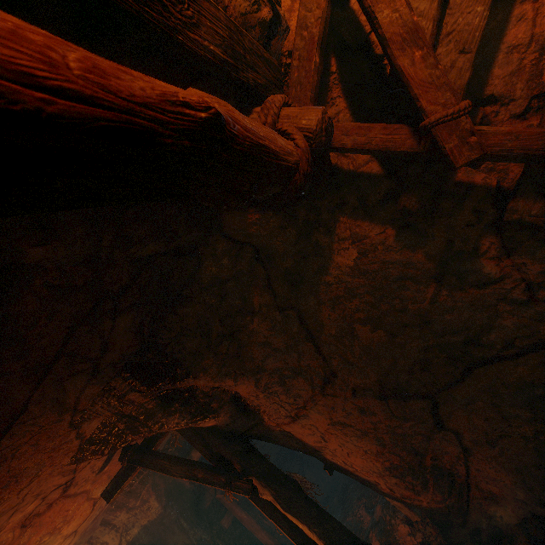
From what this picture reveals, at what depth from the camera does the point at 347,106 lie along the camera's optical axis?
93.7 inches

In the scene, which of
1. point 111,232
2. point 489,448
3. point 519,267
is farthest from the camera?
point 489,448

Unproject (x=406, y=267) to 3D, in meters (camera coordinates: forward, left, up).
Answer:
(2.50, -1.23, 0.04)

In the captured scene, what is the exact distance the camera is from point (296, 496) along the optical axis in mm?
3637

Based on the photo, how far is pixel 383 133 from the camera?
6.32 feet

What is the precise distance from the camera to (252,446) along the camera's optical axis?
155 inches

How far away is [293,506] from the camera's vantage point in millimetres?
3557

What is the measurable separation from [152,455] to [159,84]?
454 centimetres

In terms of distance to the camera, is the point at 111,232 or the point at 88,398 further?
the point at 88,398

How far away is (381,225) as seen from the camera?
2.46m

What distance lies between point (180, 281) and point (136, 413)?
6.24 feet

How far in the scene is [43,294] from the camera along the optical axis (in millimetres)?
1589

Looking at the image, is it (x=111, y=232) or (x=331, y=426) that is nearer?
(x=111, y=232)

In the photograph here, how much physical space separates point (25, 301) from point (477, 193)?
3146 mm

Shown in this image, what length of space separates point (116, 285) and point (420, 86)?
8.08 ft

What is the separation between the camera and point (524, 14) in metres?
1.89

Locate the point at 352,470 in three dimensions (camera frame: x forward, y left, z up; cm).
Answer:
(351, -103, -255)

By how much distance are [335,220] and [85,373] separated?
8.35 ft

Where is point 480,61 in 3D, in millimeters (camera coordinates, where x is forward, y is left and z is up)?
(2010, -1536, 1554)

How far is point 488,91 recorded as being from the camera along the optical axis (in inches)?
80.3

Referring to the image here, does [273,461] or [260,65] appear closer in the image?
[260,65]

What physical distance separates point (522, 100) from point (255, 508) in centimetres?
1023

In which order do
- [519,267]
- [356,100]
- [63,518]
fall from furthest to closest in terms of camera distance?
[63,518]
[356,100]
[519,267]
